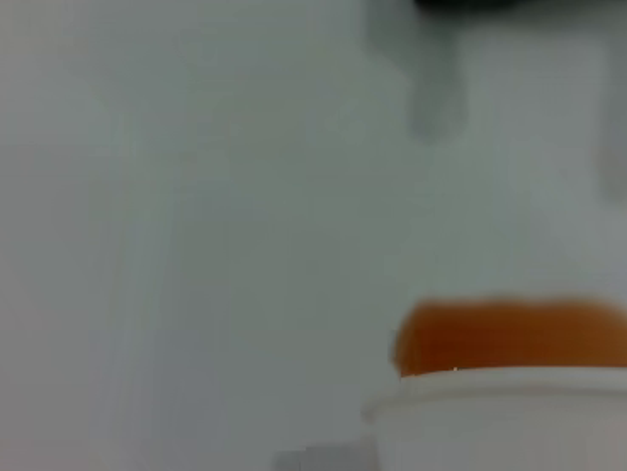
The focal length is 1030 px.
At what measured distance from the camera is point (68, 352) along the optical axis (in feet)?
0.781

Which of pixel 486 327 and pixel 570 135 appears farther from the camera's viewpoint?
pixel 570 135

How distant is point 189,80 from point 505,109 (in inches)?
3.35

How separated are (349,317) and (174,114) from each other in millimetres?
72

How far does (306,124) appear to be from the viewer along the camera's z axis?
0.271m

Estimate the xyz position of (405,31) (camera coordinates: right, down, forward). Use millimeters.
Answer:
(26, -57, 288)

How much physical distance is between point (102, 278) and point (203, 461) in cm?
5.1

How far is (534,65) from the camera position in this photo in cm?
28.5

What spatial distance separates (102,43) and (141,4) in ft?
0.056

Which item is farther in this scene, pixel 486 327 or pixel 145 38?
pixel 145 38

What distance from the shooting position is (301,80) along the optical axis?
10.95 inches

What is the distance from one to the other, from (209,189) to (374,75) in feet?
0.187

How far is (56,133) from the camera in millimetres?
266

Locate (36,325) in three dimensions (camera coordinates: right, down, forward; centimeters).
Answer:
(-6.4, 2.1, 24.1)

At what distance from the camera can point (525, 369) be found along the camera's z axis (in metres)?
0.243

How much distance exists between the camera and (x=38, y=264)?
0.248 metres

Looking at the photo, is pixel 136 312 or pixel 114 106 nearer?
pixel 136 312

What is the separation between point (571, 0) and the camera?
0.297 meters

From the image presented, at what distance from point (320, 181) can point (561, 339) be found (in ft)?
0.231

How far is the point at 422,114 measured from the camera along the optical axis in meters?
0.275

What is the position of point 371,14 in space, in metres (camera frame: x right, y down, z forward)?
(0.016, -0.062, 0.291)
